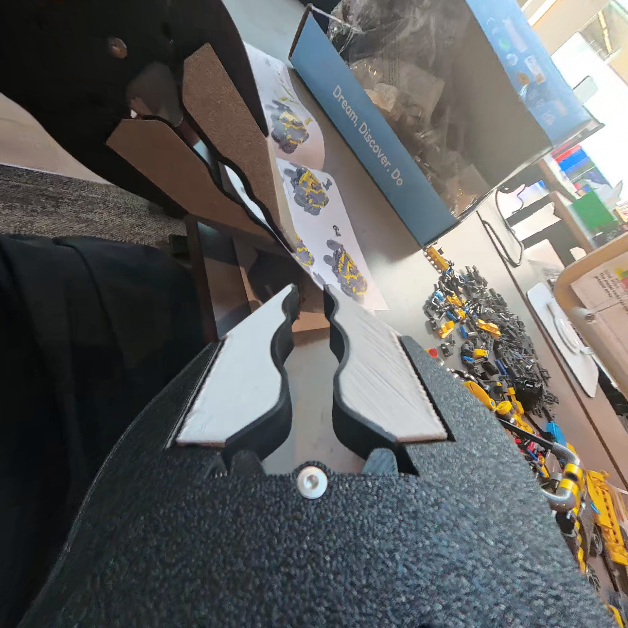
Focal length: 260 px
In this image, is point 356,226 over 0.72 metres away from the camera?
No.

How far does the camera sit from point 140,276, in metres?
Its depth is about 0.269 metres.

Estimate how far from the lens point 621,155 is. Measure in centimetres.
That's 406.3 centimetres.

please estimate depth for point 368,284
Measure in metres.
0.268 metres.

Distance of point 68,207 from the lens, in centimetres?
That's 76.7 centimetres.

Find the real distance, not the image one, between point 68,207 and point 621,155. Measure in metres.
Straight line: 6.724 metres.

